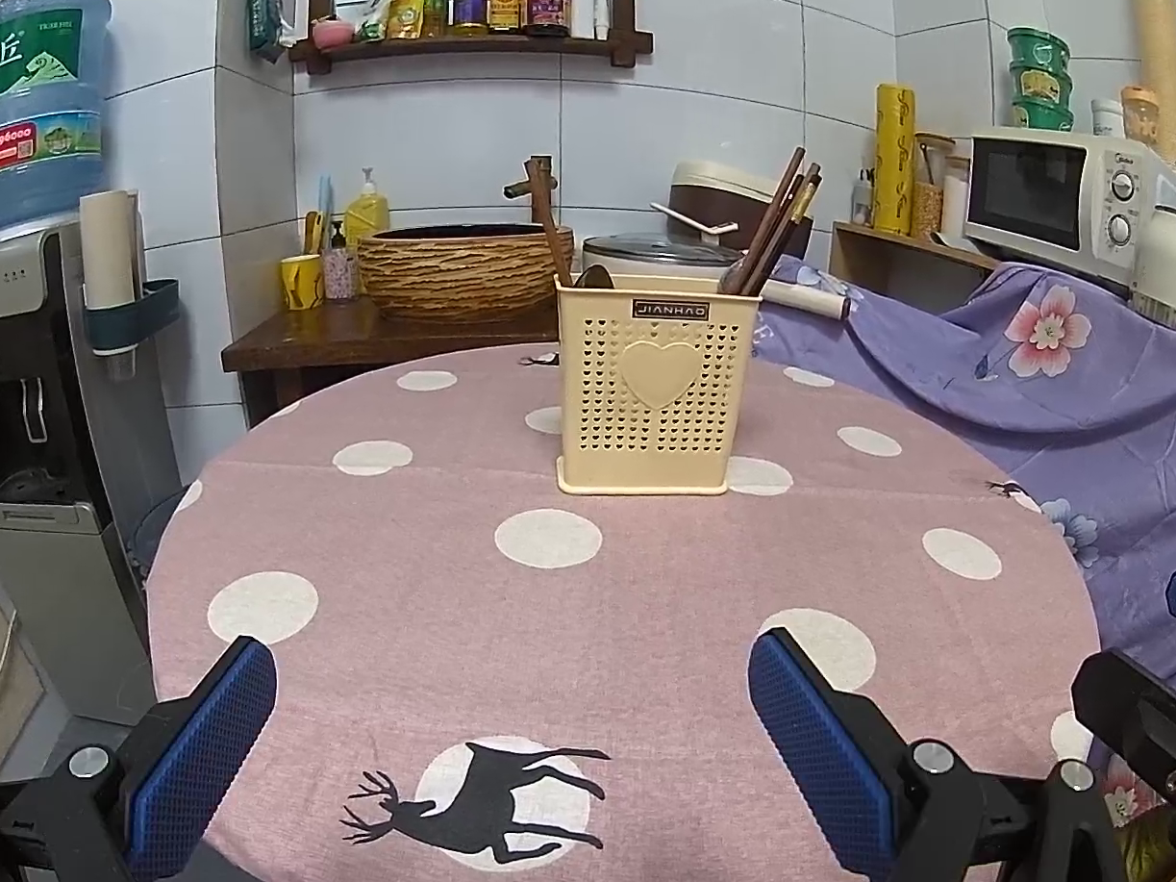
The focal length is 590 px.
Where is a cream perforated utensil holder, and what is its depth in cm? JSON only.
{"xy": [657, 351], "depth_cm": 39.0}
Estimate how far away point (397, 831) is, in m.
0.201
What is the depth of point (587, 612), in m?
0.324
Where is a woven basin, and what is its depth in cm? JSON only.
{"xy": [448, 269], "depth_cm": 85.9}
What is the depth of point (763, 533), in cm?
39.0
